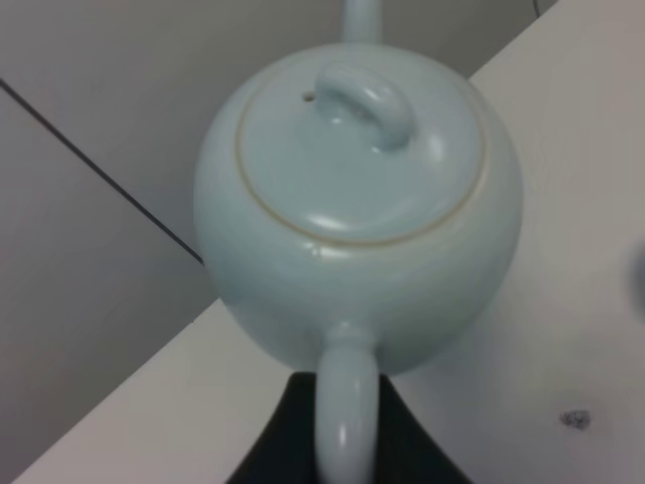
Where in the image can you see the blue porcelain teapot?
(358, 231)

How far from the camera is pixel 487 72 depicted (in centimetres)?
39.8

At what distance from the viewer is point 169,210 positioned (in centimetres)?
47.9

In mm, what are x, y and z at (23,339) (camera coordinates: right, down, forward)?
(-235, 77, 487)

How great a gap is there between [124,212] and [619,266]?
332 millimetres

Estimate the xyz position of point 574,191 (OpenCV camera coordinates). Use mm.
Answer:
(139, -28, 340)

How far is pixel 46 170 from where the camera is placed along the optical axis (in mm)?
404

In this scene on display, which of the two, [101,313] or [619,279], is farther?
[101,313]

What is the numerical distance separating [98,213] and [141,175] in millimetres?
41

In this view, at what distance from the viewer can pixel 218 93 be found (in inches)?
17.60

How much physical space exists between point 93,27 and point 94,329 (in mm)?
255

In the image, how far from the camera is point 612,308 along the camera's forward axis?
0.30 m

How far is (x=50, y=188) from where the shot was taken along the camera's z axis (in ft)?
1.36

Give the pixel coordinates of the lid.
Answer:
(362,151)

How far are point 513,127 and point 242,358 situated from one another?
8.68 inches

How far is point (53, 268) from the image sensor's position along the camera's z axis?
45.7 cm

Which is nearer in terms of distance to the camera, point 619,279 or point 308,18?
point 619,279

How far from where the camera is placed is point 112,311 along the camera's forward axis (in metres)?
0.51
